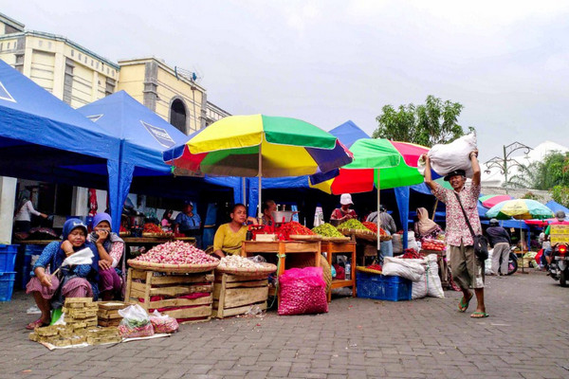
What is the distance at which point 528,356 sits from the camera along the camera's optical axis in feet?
13.1

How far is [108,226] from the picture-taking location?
571cm

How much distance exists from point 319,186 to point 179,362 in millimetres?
7976

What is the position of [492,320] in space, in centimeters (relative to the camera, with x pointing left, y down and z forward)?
(-273, 172, 588)

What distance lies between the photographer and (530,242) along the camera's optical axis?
26312mm

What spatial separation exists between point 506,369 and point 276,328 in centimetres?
248

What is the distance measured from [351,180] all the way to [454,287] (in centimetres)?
338

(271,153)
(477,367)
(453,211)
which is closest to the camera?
(477,367)

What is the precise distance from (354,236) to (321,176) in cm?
174

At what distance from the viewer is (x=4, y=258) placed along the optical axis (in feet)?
22.3

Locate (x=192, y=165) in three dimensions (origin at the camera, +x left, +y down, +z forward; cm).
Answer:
(173, -45, 839)

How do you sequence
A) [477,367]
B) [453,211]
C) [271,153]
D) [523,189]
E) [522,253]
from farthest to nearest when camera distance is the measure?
[523,189], [522,253], [271,153], [453,211], [477,367]

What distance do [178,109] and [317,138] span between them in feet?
53.3

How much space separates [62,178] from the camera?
941 cm

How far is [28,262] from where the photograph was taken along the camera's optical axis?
8.30 metres

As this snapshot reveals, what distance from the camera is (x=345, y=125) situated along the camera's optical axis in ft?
35.3

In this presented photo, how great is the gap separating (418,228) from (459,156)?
5.27m

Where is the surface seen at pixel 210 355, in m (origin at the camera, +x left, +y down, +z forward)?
(0.65, 1.46, 3.93)

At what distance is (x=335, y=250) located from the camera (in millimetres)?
7801

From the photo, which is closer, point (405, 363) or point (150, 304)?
point (405, 363)

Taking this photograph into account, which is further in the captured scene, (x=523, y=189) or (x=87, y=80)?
(x=523, y=189)

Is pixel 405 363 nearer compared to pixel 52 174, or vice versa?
pixel 405 363

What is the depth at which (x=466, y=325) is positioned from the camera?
18.0 ft
